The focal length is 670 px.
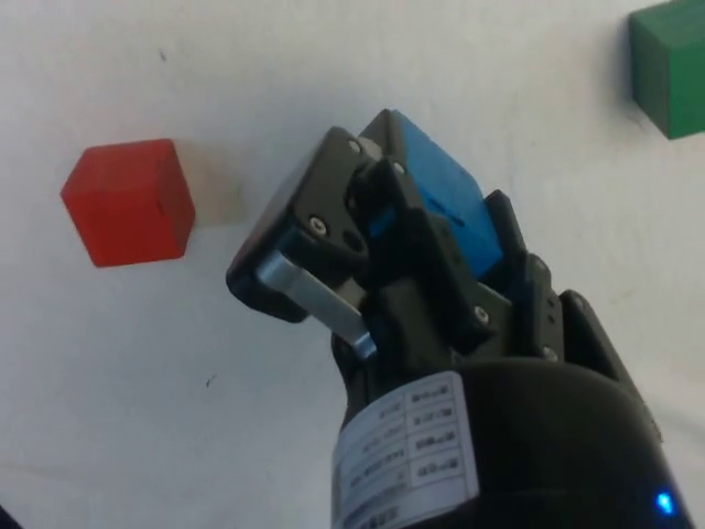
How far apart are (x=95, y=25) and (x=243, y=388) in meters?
0.276

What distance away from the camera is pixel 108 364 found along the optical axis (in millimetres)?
490

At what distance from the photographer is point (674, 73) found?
31.3 centimetres

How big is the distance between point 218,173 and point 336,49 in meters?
0.101

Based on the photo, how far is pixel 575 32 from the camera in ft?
1.137

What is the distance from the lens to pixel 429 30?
1.126 feet

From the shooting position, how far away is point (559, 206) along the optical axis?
413 mm

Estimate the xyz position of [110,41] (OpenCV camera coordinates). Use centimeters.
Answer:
(-12.4, -11.9, 34.3)

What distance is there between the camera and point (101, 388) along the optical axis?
50.6 centimetres

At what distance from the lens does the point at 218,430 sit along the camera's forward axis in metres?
0.540

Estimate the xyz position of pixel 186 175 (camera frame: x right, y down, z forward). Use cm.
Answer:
(-9.8, -5.9, 39.2)

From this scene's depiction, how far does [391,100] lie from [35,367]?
324mm

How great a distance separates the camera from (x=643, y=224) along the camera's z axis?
423 millimetres

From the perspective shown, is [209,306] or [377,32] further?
[209,306]

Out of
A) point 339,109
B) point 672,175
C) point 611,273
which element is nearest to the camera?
point 339,109

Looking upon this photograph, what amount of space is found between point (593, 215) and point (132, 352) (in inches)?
12.88

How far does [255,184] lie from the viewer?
397 mm

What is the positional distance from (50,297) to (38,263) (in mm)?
28

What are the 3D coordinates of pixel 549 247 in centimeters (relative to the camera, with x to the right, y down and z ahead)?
(12.5, -1.9, 43.2)

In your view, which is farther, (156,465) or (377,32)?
(156,465)

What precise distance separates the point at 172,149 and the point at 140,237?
5.5 cm

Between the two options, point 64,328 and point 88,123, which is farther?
point 64,328

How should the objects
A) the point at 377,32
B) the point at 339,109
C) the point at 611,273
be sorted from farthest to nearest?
1. the point at 611,273
2. the point at 339,109
3. the point at 377,32
